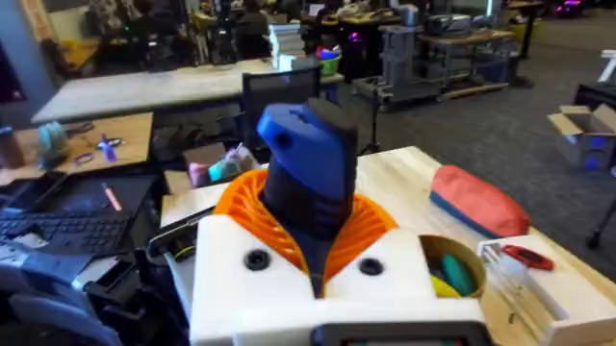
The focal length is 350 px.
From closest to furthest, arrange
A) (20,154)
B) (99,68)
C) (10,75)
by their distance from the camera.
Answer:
(20,154)
(10,75)
(99,68)

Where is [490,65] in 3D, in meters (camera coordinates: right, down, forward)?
(2.386, -1.373, 4.709)

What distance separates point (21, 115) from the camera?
2.124 meters

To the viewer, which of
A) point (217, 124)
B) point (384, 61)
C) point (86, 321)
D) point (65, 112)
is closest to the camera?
point (86, 321)

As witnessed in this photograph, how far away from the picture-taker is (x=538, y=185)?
8.591 feet

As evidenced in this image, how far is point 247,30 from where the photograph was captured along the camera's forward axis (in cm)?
304.0

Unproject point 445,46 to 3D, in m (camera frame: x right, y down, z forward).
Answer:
(1.611, -1.477, 4.265)

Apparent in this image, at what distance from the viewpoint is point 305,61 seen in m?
2.476

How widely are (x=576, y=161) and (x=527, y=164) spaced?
327 mm

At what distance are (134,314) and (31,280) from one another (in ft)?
0.601

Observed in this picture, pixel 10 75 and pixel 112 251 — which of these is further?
pixel 10 75

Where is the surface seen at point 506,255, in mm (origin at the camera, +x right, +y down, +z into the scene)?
(338, 152, 611)

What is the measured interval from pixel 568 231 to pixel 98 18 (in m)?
4.539

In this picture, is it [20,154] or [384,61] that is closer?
[20,154]

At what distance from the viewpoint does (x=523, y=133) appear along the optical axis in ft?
11.331

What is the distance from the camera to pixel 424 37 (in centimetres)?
442.9

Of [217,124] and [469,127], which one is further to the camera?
[469,127]

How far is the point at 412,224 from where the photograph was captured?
78.7 cm

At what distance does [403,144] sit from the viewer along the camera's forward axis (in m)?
3.368

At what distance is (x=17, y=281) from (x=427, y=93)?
4453 millimetres

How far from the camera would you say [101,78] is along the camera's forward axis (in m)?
2.740

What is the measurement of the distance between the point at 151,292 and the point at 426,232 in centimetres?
57.6

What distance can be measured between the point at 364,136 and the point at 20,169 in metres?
2.722
